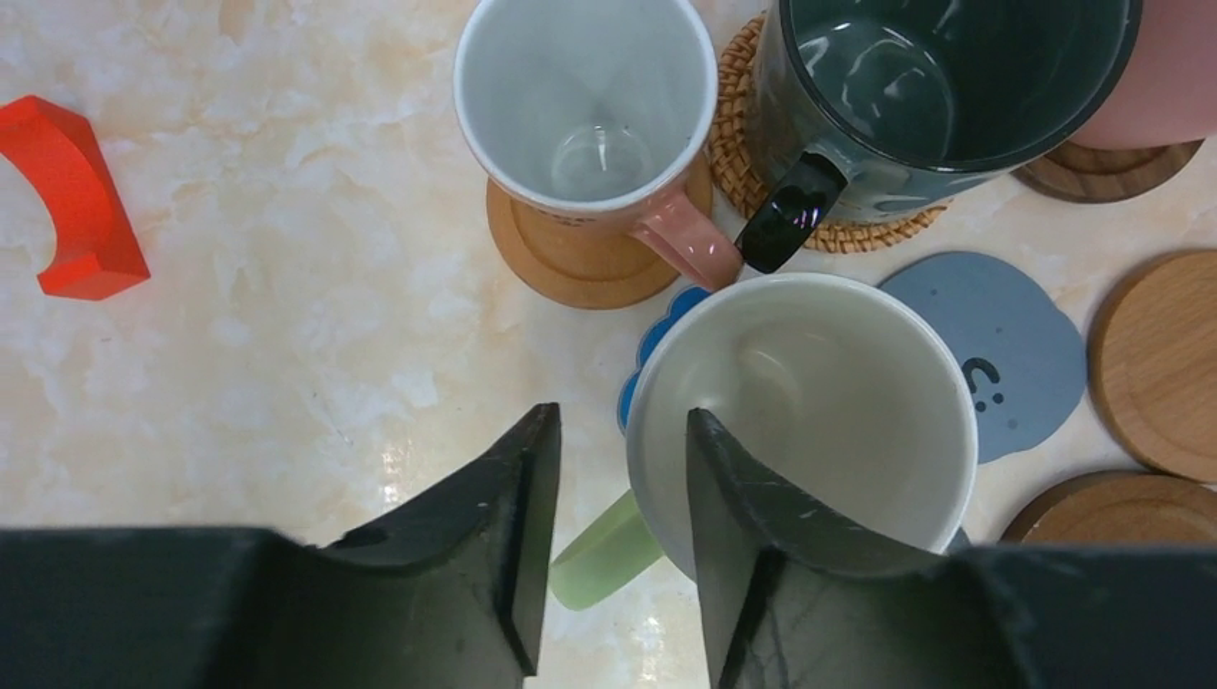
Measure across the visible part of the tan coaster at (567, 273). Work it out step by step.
Actual size ≈ 7.3 cm
Edge pixels: (489, 228), (656, 293)
Size in pixels = √((656 - 489)² + (293 - 228)²) = 179 px
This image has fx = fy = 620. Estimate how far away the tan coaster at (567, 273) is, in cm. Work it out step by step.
Distance from the camera = focal length · actual size / size in pixels = 620 · 7.3 / 179 = 25.3 cm
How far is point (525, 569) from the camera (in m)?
0.098
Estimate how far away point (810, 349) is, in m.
0.173
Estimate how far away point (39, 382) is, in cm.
25.9
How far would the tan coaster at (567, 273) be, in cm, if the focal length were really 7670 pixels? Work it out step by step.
Distance from the camera = focal length · actual size / size in pixels = 7670 · 7.3 / 179 = 312.8 cm
